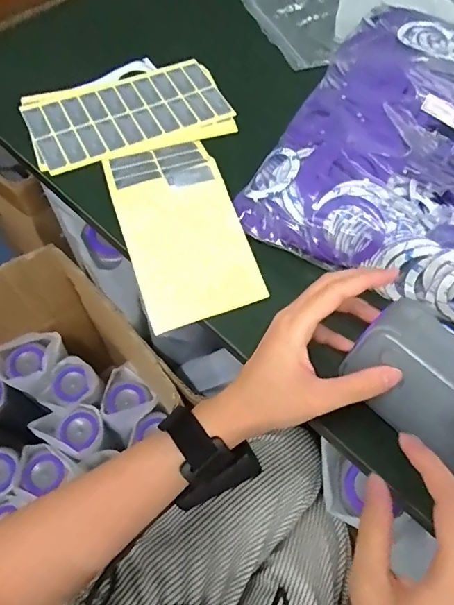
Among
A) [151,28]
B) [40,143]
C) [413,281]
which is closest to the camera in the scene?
[413,281]

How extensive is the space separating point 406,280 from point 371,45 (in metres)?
0.276

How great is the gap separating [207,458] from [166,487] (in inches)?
1.63

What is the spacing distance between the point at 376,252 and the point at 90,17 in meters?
1.147

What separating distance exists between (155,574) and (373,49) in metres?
0.594

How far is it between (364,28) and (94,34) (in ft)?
3.054

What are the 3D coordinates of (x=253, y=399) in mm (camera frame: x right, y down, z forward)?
(18, 66, 316)

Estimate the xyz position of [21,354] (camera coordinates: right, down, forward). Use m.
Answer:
(-0.357, 0.090, 0.805)

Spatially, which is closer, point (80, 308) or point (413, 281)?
point (413, 281)

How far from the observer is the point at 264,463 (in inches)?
21.77

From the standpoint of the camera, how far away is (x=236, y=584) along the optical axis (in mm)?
498

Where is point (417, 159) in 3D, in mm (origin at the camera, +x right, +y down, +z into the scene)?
(174, -130, 422)

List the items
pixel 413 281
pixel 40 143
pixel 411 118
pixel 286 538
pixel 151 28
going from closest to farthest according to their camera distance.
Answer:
pixel 413 281 < pixel 411 118 < pixel 40 143 < pixel 286 538 < pixel 151 28

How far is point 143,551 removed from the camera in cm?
48.2

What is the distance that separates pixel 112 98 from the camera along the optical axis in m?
0.521

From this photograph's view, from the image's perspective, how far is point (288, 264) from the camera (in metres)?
0.430

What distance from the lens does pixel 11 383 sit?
76.8 cm

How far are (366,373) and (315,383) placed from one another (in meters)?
0.034

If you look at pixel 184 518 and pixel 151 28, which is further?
pixel 151 28

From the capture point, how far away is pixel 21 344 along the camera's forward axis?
0.805 meters

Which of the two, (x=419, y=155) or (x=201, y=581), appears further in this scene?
(x=201, y=581)

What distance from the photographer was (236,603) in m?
0.494

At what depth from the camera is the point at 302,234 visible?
1.366 ft
